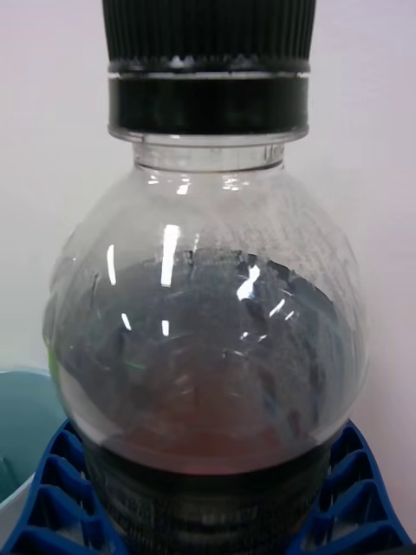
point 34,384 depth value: 31.5 cm
